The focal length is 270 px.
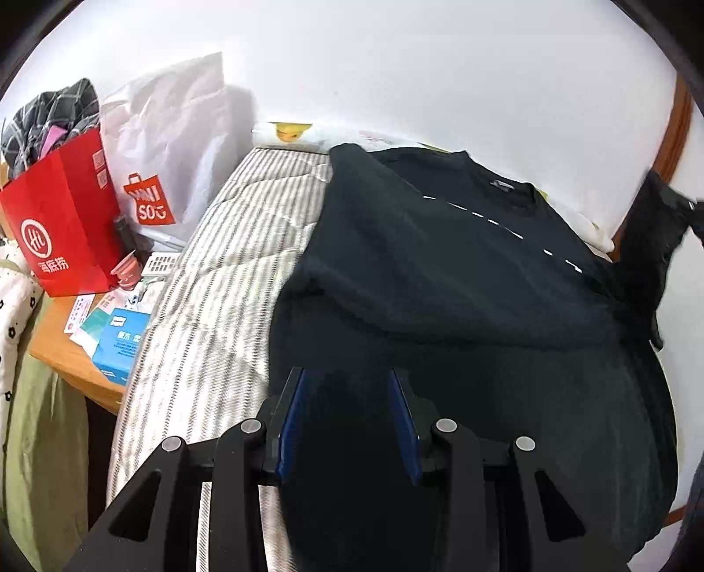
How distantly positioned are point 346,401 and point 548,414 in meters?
0.146

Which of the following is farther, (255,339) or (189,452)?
(255,339)

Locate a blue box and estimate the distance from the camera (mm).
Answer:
(119, 343), 231 mm

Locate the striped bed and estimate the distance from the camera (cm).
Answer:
(220, 286), 18.5 cm

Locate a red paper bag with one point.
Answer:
[62,229]

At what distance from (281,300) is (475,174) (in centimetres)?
36.8

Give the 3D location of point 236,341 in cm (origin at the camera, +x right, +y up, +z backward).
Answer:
(-7.2, -2.4, -16.1)

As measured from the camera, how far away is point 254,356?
6.21 inches

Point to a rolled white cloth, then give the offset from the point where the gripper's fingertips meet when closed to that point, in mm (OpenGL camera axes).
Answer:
[291,132], offset (-86, 286, -202)

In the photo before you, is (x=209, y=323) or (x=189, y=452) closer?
(x=189, y=452)

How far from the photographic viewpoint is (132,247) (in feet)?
1.141

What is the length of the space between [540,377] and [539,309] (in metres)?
0.083

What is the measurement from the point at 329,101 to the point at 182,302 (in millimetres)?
369

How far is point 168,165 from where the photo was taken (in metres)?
0.272

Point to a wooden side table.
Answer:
(57, 335)

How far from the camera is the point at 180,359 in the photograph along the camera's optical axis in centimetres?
14.4

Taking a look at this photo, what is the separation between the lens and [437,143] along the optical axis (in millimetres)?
392

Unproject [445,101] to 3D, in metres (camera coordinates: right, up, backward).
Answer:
(0.156, 0.332, -0.331)

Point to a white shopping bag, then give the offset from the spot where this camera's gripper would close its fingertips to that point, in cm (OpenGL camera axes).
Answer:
(176, 145), offset (-23.4, 24.9, -13.3)

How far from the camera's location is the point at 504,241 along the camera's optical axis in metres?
0.280

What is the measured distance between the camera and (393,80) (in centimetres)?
30.9

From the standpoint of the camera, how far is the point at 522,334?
0.189 meters

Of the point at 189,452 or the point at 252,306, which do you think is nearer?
the point at 189,452
